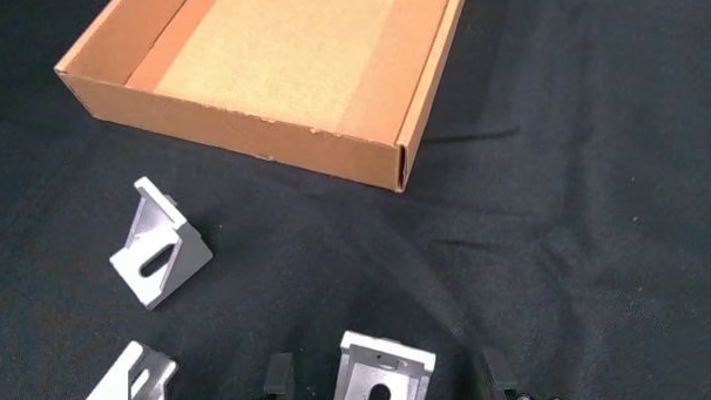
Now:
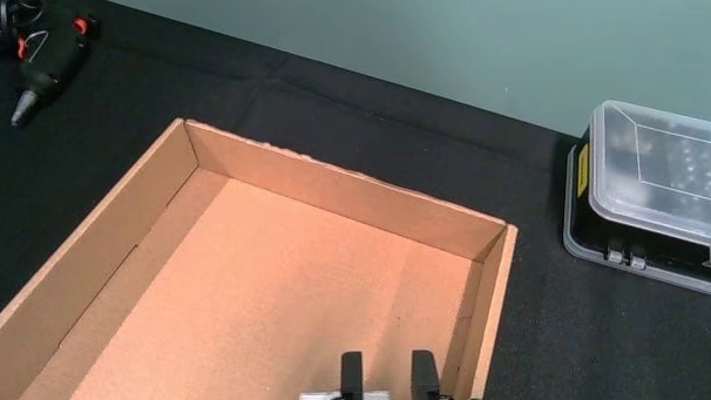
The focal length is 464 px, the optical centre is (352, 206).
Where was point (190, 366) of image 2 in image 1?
[250, 45]
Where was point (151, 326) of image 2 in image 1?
[218, 28]
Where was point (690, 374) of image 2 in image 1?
[624, 23]
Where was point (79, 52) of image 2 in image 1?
out of view
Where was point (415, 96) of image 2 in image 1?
out of view
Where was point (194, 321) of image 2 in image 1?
[248, 23]
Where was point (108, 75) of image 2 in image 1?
out of view
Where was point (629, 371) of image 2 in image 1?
[576, 25]
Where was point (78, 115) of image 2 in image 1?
out of view
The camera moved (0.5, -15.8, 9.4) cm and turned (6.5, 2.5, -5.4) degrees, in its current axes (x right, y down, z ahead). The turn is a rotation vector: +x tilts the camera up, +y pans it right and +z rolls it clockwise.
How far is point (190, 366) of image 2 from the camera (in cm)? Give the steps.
Match in image 1: (250, 45)
Lens distortion: small
With the camera's turn undone = (250, 45) rotated by (-6.5, -2.5, 5.4) degrees = (245, 91)
Parallax in y = 91 − 366 = -275 px
Pixels from centre = 91 − 206 = -115 px
Depth = (focal length × move down − pixels from centre × move ahead) / parallax = (464 × (-15.8) − (-115) × 9.4) / (-275) = (-7331.2 − (-1081)) / (-275) = -6250.2 / (-275) = 22.7 cm
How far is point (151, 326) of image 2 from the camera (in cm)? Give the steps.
Match in image 1: (218, 28)
Lens distortion: small
With the camera's turn undone = (218, 28) rotated by (-6.5, -2.5, 5.4) degrees = (216, 72)
Parallax in y = 72 − 326 = -254 px
Pixels from centre = 72 − 206 = -134 px
Depth = (focal length × move down − pixels from centre × move ahead) / parallax = (464 × (-15.8) − (-134) × 9.4) / (-254) = (-7331.2 − (-1259.6)) / (-254) = -6071.6 / (-254) = 23.9 cm
